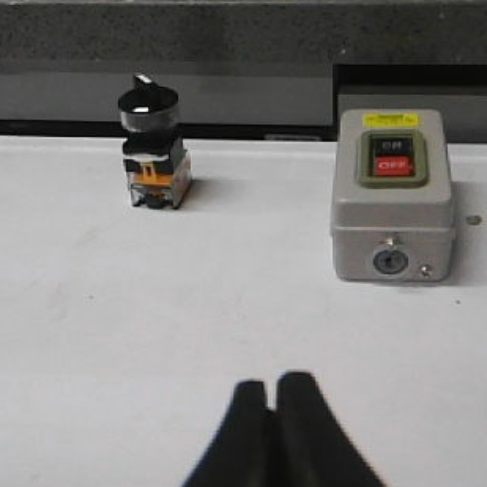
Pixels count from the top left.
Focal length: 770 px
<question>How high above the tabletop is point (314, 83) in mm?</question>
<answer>37</answer>
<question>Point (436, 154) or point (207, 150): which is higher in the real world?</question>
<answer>point (436, 154)</answer>
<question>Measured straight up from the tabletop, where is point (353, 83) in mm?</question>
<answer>35</answer>
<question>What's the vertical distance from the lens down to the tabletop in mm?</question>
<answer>244</answer>
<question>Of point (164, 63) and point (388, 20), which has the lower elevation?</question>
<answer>point (164, 63)</answer>
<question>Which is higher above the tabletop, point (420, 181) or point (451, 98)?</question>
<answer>point (420, 181)</answer>
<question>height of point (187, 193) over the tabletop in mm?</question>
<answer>0</answer>
